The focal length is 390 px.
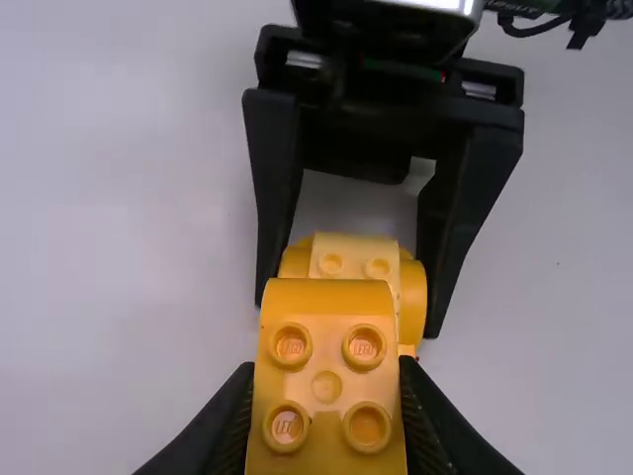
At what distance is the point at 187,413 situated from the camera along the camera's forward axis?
0.471ft

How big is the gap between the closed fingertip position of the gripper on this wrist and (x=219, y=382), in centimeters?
7.2

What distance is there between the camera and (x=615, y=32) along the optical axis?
0.293 meters

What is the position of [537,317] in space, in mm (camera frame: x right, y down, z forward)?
(94, 33, 169)

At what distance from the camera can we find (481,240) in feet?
0.619

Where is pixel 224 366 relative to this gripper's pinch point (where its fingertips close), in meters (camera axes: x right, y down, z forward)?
(-0.041, 0.015, 0.058)

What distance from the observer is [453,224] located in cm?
13.6

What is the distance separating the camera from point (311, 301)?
0.304 feet

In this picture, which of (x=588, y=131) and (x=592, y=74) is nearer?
(x=588, y=131)

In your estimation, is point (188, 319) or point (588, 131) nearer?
point (188, 319)

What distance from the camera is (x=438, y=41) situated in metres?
0.102

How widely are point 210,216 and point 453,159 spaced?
0.116 metres

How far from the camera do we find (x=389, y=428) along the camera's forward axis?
7.7 cm

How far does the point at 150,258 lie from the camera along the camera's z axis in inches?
6.95

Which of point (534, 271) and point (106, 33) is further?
point (106, 33)

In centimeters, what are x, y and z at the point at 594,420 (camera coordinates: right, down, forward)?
(10.4, 6.9, 14.8)

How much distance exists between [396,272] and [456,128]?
57 millimetres

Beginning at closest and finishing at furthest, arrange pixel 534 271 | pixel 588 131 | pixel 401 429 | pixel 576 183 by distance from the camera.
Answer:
pixel 401 429 < pixel 534 271 < pixel 576 183 < pixel 588 131

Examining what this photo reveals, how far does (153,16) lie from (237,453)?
31.0 cm

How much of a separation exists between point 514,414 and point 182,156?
19.8 centimetres

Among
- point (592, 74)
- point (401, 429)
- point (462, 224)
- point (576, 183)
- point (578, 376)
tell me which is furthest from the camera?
point (592, 74)

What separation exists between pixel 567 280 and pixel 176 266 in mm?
181

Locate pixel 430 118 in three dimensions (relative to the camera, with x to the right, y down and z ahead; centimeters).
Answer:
(3.7, -4.3, 13.6)

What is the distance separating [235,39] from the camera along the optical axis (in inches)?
10.53

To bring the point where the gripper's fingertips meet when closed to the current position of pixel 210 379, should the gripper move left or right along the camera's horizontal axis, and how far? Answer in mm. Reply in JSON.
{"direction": "left", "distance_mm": 45}

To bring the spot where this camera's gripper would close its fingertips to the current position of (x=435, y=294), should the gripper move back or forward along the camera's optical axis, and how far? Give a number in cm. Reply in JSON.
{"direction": "forward", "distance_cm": 4.6}

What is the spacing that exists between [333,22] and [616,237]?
0.181 metres
